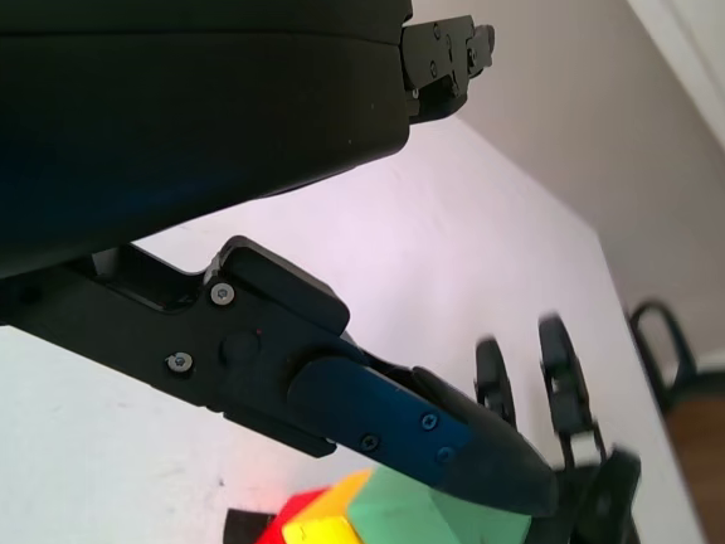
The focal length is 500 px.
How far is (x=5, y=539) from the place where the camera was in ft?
0.643

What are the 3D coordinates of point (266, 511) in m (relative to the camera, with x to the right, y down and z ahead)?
(-0.052, 0.129, 0.270)

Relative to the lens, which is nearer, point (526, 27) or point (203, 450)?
point (203, 450)

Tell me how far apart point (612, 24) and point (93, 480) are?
2.232 feet

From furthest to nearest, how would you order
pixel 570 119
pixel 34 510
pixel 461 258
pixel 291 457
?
1. pixel 570 119
2. pixel 461 258
3. pixel 291 457
4. pixel 34 510

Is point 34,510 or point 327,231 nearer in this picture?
point 34,510

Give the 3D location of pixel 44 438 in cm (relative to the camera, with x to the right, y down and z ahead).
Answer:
(-13.8, 7.3, 21.7)

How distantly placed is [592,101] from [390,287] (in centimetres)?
47.0

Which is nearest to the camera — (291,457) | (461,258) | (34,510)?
(34,510)

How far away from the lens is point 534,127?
72.3 cm

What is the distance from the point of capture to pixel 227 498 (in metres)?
0.259

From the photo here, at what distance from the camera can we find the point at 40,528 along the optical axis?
0.671ft

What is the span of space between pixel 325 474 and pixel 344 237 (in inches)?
7.10

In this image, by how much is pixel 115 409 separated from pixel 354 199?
0.845 ft

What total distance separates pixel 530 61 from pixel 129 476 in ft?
2.069

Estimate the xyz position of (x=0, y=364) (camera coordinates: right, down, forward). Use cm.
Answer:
(-15.8, 4.0, 21.6)

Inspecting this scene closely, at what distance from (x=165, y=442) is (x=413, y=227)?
305 millimetres

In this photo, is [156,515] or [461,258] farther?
[461,258]

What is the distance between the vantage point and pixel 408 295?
43.4cm

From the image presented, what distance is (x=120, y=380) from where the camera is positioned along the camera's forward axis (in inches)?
9.71

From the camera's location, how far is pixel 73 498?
215 millimetres

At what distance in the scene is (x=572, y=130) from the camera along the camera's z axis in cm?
72.7

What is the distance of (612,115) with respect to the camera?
69.9 cm
